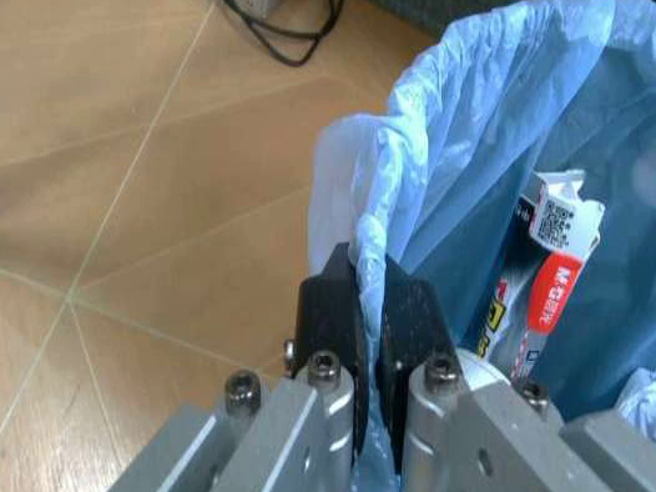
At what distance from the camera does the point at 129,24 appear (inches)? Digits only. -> 22.4
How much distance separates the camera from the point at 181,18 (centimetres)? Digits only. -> 60.5
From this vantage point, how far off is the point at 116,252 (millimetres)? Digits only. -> 427
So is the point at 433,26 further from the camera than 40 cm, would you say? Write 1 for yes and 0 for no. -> 1
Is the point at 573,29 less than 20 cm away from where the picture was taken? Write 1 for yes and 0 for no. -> 1
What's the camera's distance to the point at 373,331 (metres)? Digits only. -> 0.096
